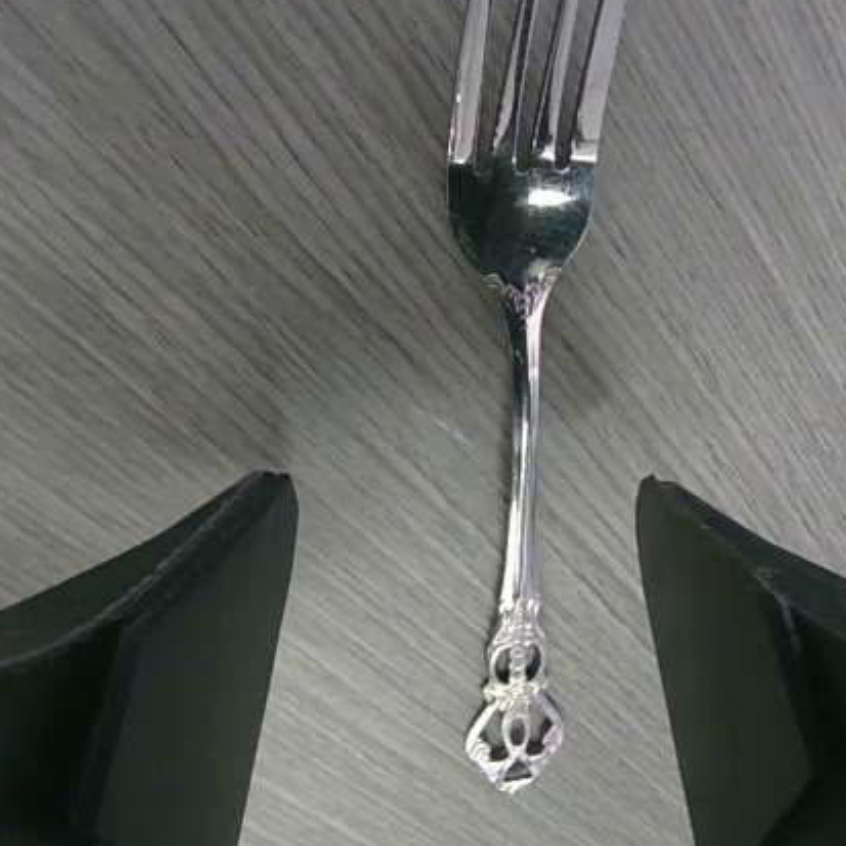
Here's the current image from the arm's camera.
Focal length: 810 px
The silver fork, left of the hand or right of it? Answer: right
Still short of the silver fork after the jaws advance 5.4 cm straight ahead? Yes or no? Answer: no
